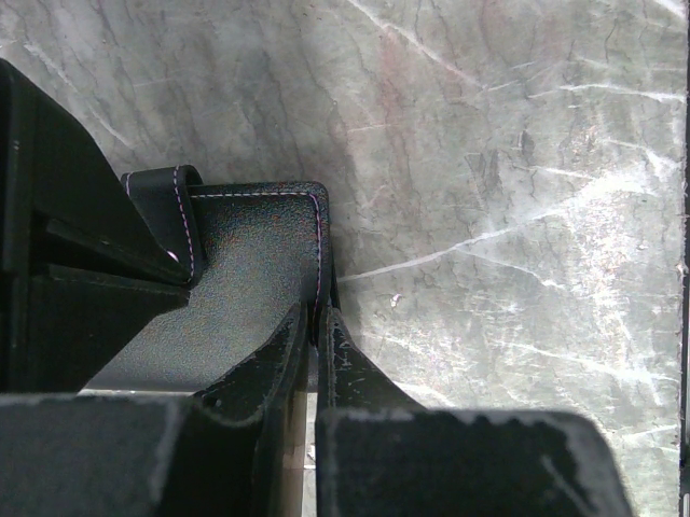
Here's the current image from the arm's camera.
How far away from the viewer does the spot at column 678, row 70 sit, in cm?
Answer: 12.7cm
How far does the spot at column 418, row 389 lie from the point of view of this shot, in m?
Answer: 0.170m
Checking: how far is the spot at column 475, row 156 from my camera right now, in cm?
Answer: 14.2cm
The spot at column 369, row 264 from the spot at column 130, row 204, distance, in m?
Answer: 0.080m
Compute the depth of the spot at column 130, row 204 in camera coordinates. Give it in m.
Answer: 0.102m
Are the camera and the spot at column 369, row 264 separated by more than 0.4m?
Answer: no
